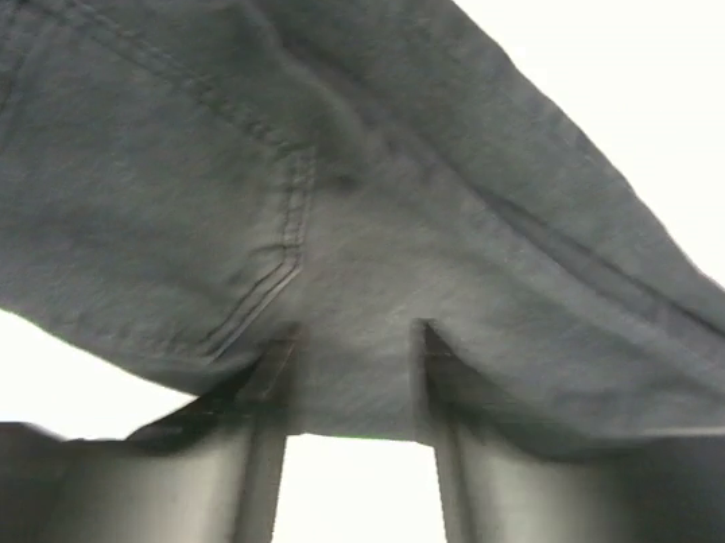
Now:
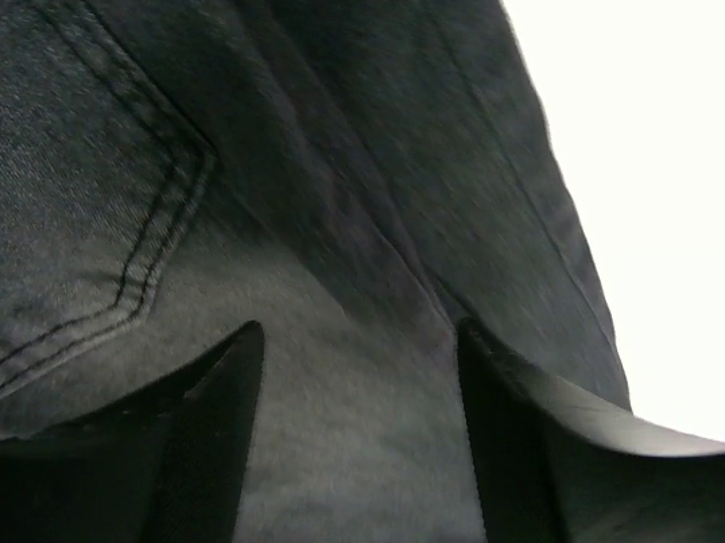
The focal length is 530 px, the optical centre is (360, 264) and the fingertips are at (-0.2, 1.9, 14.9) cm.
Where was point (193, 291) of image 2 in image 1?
[325, 240]
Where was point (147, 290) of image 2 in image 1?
[299, 247]
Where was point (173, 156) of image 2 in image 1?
[292, 156]
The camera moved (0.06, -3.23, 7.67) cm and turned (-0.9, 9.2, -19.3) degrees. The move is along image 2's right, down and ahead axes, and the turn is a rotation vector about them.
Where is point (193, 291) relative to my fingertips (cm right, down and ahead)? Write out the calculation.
Match in image 1: (325, 240)
Lens distortion: small
Without the rotation = (325, 240) rotated by (0.9, -9.2, 19.3) degrees = (251, 206)
Disparity in y = 206 − 291 = -85 px
Pixels from centre = 206 − 264 = -58 px
Depth = (focal length × move down − pixels from centre × move ahead) ÷ disparity = (530 × (-3.23) − (-58) × 7.67) ÷ (-85) = (-1711.9 − (-444.86)) ÷ (-85) = -1267.04 ÷ (-85) = 14.9 cm
Right of the camera = (x − centre x) × depth ÷ focal length = (193 − 360) × 14.9 ÷ 530 = -4.7 cm
Down from the camera = (y − centre y) × depth ÷ focal length = (291 − 264) × 14.9 ÷ 530 = 0.8 cm
From the fingertips = (right, down, depth) − fingertips = (-4.7, 0.8, 14.9) − (-0.2, 1.9, 14.9) = (-4.5, -1.1, 0.0) cm
Is that point where the fingertips would close? maybe
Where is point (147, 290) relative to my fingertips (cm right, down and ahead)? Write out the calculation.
Match in image 1: (299, 247)
Lens distortion: small
Without the rotation = (299, 247) rotated by (0.9, -9.2, 19.3) degrees = (223, 204)
Disparity in y = 204 − 290 = -86 px
Pixels from centre = 204 − 264 = -60 px
Depth = (focal length × move down − pixels from centre × move ahead) ÷ disparity = (530 × (-3.23) − (-60) × 7.67) ÷ (-86) = (-1711.9 − (-460.2)) ÷ (-86) = -1251.7 ÷ (-86) = 14.6 cm
Right of the camera = (x − centre x) × depth ÷ focal length = (147 − 360) × 14.6 ÷ 530 = -5.9 cm
Down from the camera = (y − centre y) × depth ÷ focal length = (290 − 264) × 14.6 ÷ 530 = 0.7 cm
From the fingertips = (right, down, depth) − fingertips = (-5.9, 0.7, 14.6) − (-0.2, 1.9, 14.9) = (-5.7, -1.2, -0.3) cm
Is that point where the fingertips would close? no
